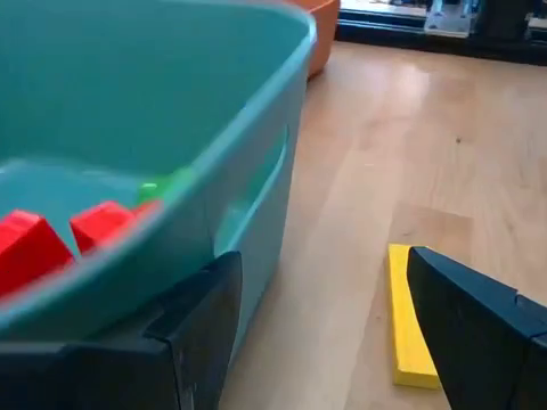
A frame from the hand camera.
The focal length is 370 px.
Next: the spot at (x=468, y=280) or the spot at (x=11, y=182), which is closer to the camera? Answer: The spot at (x=468, y=280).
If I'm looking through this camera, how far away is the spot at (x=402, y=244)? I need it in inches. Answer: 8.7 inches.
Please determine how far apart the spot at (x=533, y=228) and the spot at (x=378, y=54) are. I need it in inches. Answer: 11.4 inches.
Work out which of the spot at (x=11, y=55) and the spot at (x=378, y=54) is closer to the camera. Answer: The spot at (x=11, y=55).
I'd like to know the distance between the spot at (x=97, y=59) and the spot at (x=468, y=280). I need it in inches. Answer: 9.1 inches.
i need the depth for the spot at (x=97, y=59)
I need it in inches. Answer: 8.8 inches.
